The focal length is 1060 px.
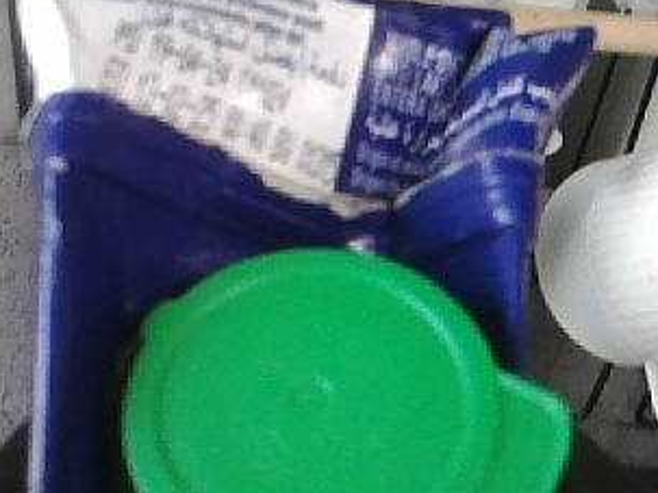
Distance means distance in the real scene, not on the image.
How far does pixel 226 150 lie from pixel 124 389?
0.022 metres

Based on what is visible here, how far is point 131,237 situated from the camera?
8.5 cm

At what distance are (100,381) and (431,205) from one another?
3.1 centimetres

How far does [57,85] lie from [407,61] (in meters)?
0.030

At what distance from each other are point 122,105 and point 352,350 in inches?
1.08

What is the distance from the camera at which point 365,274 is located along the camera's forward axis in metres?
0.083

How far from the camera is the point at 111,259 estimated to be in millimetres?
84

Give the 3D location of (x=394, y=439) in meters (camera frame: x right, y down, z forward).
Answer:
(0.005, 0.014, 0.079)

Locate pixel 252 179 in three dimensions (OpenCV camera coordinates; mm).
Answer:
(-7, -6, 91)

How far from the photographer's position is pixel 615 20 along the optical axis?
36.5 cm

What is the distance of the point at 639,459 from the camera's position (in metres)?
0.442

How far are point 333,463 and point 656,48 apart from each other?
12.65 inches

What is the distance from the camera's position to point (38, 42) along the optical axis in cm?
8.8

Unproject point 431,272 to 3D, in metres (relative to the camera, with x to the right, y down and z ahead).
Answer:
(0.009, 0.002, 0.092)

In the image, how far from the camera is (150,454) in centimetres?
7.8

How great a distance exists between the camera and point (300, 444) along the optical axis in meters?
0.079

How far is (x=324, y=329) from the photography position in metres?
0.082
